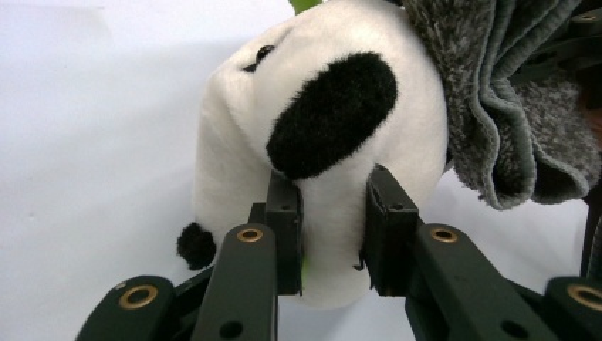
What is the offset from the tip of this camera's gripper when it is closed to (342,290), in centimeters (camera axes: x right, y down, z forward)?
(0.6, 3.9, 0.3)

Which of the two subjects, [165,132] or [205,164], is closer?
[205,164]

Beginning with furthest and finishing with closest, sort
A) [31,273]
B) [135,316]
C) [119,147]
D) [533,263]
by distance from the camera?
[533,263] > [119,147] > [31,273] > [135,316]

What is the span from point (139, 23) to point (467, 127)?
26.4 cm

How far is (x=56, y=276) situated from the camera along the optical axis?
140 millimetres

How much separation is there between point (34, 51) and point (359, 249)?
0.239 m

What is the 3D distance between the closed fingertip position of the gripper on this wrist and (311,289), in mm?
39

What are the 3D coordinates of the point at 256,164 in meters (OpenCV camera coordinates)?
(-0.015, -0.002, 0.103)

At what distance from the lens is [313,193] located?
0.092 meters

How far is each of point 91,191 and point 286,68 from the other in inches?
5.44

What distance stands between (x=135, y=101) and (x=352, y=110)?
178 mm

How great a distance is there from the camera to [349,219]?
0.095m

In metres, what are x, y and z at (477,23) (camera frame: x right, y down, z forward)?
(0.062, -0.051, 0.107)

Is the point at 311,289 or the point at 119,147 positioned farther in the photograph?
the point at 119,147

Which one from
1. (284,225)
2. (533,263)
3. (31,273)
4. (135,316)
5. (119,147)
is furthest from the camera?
(533,263)

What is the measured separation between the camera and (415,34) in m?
0.119

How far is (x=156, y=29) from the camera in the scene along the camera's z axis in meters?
0.262

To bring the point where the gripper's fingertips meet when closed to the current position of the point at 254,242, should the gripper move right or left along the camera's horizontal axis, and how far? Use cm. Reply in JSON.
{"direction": "left", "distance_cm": 2.1}

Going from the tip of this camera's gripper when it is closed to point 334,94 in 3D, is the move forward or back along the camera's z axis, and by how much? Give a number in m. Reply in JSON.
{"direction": "back", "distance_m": 0.019}

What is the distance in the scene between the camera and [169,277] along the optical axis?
161 millimetres

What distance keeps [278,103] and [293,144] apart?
1.6 cm

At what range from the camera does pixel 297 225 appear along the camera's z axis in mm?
81

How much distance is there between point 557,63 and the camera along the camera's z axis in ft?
0.454

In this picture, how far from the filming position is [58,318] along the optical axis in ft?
0.435

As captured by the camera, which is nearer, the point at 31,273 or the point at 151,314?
the point at 151,314

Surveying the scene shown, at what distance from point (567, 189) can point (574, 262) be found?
1.037ft

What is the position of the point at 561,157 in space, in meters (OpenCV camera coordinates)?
(0.118, -0.006, 0.137)
